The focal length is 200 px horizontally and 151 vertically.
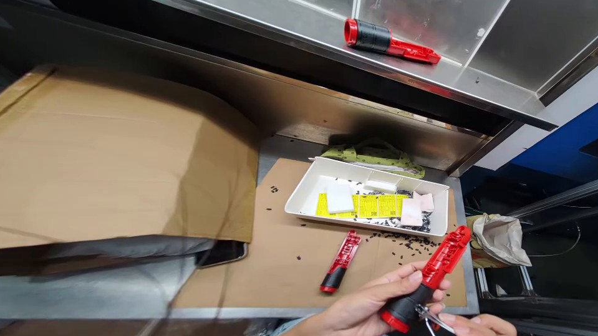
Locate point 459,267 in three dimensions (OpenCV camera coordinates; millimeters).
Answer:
(361, 342, 387)

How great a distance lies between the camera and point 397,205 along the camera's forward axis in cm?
51.5

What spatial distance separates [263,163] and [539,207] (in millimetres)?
1081

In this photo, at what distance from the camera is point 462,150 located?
54.1 cm

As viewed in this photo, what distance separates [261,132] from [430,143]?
511 millimetres

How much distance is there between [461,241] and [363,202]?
374 mm

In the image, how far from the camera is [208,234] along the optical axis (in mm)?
484

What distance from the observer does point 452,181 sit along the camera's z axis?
0.587 m

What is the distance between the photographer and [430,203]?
1.621 feet

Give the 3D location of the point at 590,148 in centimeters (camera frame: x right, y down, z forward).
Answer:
(82.9, -10.5, 30.2)

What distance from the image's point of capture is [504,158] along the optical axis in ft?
1.566

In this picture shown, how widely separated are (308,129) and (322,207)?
317 mm

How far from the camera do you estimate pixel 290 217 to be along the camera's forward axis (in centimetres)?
56.7

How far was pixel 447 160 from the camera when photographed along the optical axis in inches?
22.97

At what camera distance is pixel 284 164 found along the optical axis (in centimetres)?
68.8

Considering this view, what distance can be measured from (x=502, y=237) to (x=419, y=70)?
1.087 metres

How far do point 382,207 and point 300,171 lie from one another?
0.269 meters

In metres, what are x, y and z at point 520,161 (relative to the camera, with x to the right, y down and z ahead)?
(0.702, -0.051, 0.463)
